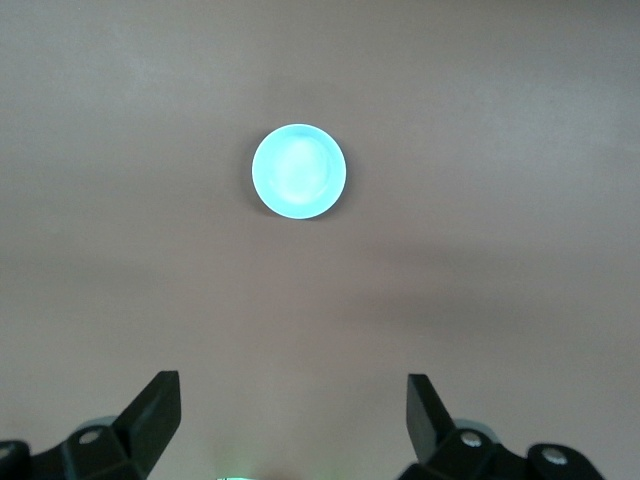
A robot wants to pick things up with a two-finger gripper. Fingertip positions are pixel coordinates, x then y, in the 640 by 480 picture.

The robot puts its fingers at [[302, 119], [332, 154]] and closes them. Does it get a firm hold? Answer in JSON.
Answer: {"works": false, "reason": "finger_hits_object"}

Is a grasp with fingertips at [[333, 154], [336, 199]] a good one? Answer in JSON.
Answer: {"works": false, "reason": "finger_hits_object"}

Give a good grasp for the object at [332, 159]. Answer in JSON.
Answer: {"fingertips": [[312, 179], [357, 174]]}

